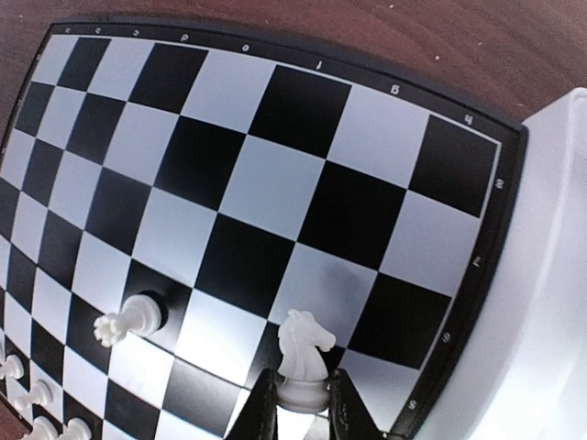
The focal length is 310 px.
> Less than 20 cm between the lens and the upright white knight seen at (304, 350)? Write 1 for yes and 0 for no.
1
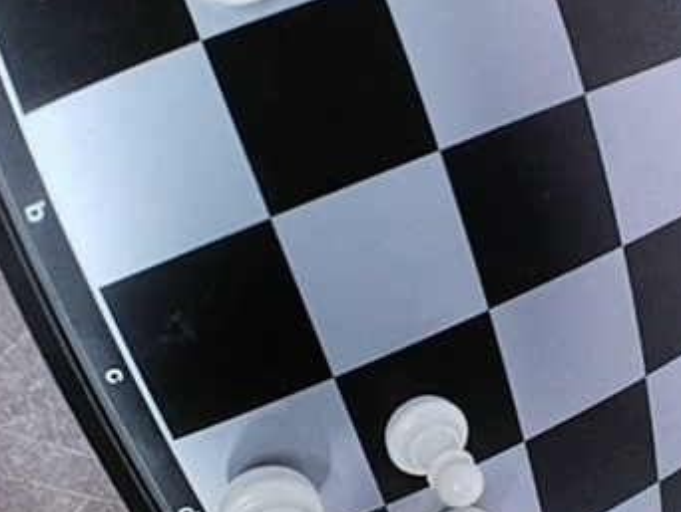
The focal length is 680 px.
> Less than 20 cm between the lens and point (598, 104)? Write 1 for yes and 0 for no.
1
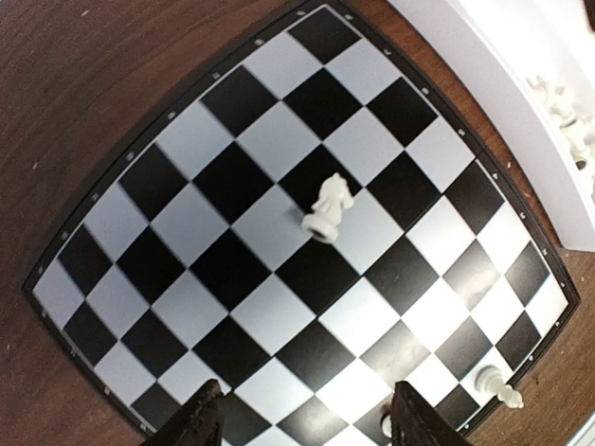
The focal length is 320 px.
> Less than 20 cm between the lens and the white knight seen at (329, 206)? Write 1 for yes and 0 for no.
1
